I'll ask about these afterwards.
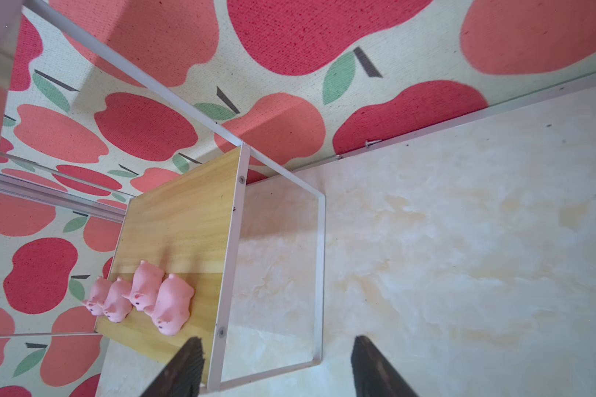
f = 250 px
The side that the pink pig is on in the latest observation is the left.
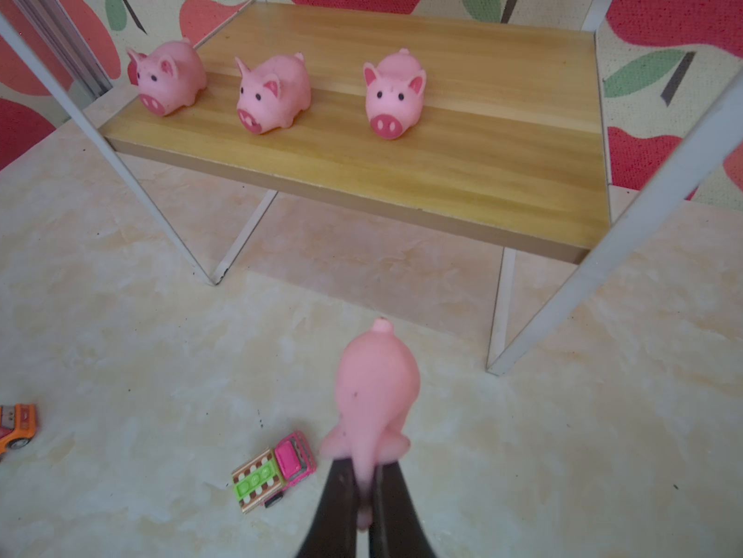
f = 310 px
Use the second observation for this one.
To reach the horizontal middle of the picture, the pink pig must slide right.
